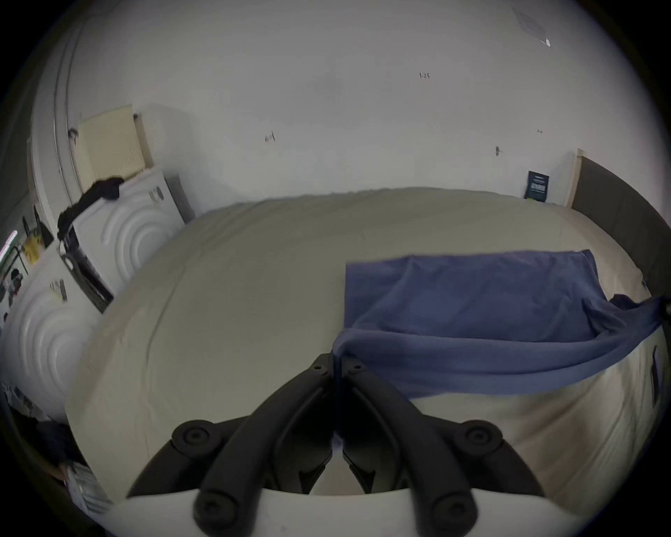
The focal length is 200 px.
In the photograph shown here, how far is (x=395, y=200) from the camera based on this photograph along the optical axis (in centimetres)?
59.7

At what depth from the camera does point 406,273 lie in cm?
31.4

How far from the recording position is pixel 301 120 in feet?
2.09

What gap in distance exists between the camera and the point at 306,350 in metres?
0.25

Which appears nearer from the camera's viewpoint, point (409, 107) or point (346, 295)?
point (346, 295)

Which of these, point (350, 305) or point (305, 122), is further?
point (305, 122)

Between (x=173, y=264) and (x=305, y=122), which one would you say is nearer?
(x=173, y=264)

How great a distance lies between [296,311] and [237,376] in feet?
0.45

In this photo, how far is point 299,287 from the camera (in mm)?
349

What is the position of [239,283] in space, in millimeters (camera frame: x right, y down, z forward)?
(-200, 28, 380)

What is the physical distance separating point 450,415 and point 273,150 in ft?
3.18

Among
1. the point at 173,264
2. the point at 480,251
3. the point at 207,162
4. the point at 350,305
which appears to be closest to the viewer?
the point at 350,305

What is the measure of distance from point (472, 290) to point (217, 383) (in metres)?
0.41

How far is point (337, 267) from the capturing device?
0.38 meters

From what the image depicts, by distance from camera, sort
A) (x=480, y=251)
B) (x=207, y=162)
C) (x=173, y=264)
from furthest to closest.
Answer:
1. (x=207, y=162)
2. (x=173, y=264)
3. (x=480, y=251)

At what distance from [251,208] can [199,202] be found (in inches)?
20.25

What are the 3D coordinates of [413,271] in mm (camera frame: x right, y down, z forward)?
(131, 3, 319)

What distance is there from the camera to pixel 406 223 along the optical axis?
1.552 ft

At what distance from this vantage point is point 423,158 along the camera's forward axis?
2.228 ft

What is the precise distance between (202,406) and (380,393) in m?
0.28

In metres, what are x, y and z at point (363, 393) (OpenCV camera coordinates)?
(0.012, 0.052, 0.073)

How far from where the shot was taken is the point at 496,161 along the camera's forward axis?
60.5 centimetres

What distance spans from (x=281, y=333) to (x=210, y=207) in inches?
40.21
